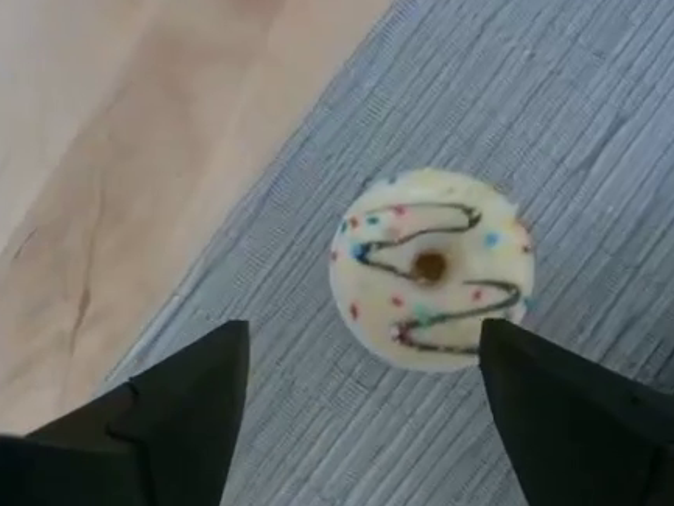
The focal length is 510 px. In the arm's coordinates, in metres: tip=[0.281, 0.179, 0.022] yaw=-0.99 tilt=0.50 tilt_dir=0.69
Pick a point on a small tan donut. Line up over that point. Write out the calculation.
Small tan donut: pixel (433, 265)
Where the gripper would land: (367, 344)
Gap right in the image: about 0.016 m
Gap up in the image: about 0.019 m
Image right, in the arm's axes = (cos(yaw), sin(yaw)) = (cos(-0.99), sin(-0.99)) = (0.549, -0.836)
Image up, in the arm's axes = (-sin(yaw), cos(yaw)) = (0.836, 0.549)
Move = gap right * image right + gap up * image up = 0.016 * (0.549, -0.836) + 0.019 * (0.836, 0.549) = (0.025, -0.003) m
Goal = tip + move = (0.281, 0.179) + (0.025, -0.003) = (0.306, 0.176) m
Distance to move = sqrt(0.025^2 + (-0.003)^2) = 0.025 m
Lined up to begin with (within 0.02 m)? 0.025 >= 0.02, so no
